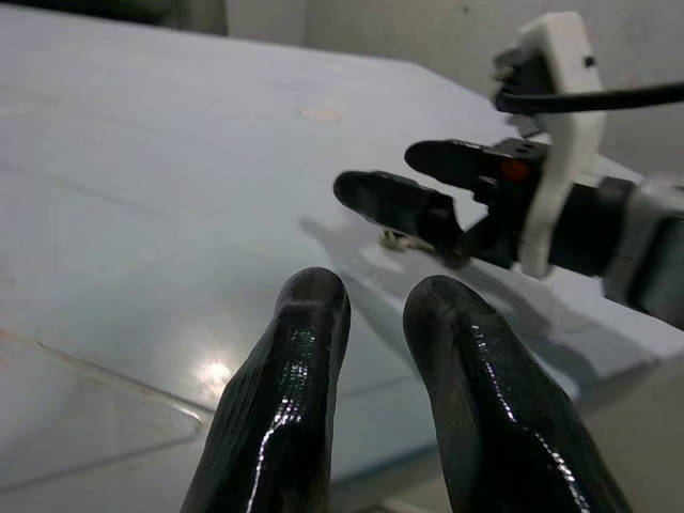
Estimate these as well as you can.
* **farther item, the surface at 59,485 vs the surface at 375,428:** surface at 375,428
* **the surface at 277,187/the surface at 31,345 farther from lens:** surface at 277,187
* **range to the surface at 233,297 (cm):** 22.5
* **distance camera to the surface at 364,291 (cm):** 24.8
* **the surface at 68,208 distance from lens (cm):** 25.9
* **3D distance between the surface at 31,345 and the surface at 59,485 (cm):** 6.6
